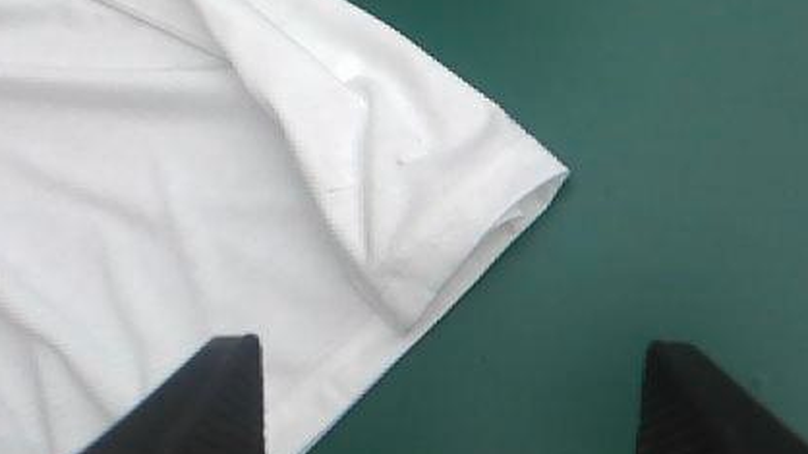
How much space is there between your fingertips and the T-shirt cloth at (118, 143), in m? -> 0.329 m
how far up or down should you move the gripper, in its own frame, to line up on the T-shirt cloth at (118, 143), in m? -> 0.069 m down
